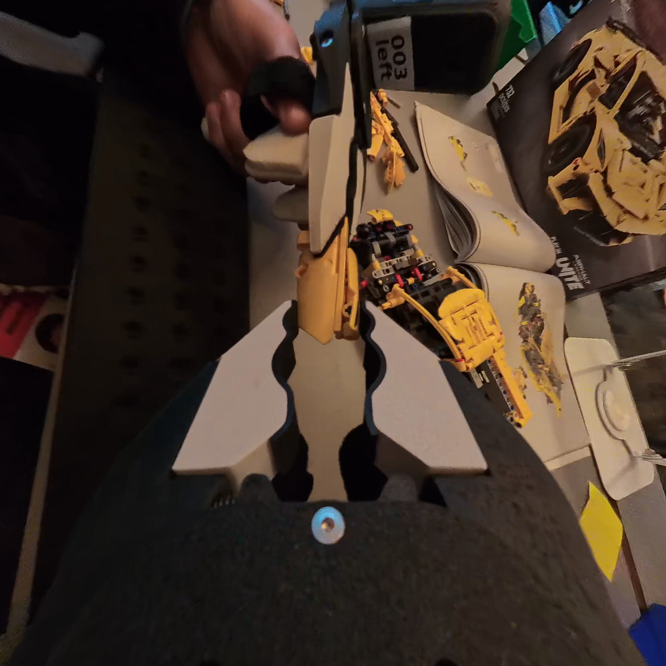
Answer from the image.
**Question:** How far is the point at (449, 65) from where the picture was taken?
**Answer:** 7 inches

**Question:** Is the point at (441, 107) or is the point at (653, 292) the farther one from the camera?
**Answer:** The point at (653, 292)

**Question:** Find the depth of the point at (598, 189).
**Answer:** 16 inches

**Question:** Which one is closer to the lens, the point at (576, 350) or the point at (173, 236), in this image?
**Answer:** The point at (173, 236)

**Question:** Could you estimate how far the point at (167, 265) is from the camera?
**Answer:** 7 inches

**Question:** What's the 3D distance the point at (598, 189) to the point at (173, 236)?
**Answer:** 22 inches

